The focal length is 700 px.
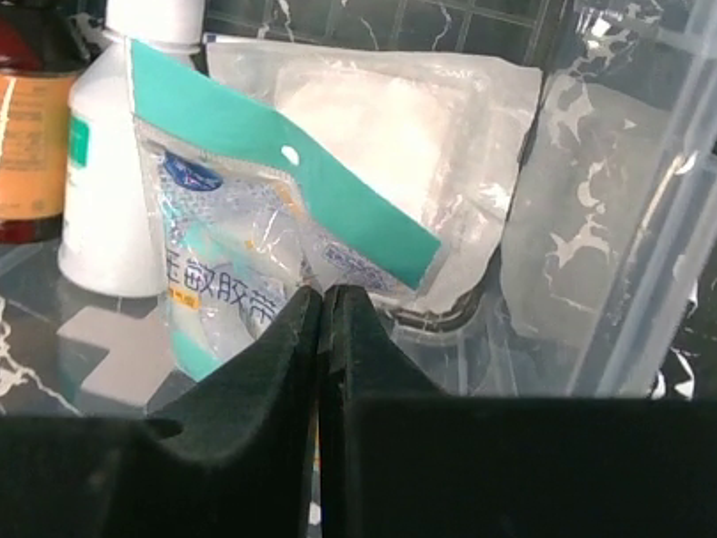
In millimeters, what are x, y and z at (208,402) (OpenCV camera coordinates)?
(-18, 16, 84)

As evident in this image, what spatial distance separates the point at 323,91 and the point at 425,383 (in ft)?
0.487

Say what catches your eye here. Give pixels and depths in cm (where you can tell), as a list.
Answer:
- teal-edged clear packet (246,229)
- white bottle (124,160): 21.2 cm

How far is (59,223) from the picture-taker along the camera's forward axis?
236mm

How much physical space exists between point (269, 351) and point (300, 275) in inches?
2.32

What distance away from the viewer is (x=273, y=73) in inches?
8.77

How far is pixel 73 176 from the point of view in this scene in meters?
0.219

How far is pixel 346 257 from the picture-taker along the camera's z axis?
0.158 m

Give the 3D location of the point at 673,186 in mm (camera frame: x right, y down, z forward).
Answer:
(58, -15, 126)

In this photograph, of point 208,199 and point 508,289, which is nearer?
point 208,199

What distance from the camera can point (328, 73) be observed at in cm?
21.8

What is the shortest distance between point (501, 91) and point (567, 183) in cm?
4.0

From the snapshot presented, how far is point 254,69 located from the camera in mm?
222

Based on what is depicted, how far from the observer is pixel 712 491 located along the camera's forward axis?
3.2cm

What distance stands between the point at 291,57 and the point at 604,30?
0.102 meters

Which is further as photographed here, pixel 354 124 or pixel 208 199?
pixel 354 124

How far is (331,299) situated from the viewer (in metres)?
0.141

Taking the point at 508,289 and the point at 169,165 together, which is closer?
the point at 169,165
